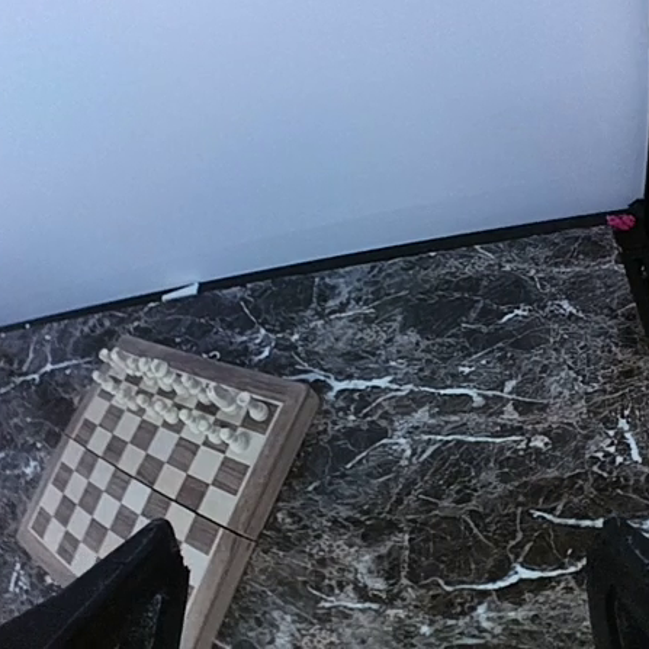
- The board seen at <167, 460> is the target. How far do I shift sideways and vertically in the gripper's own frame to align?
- Go 20.5 centimeters left and 23.0 centimeters down.
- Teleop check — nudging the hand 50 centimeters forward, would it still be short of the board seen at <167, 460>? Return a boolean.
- False
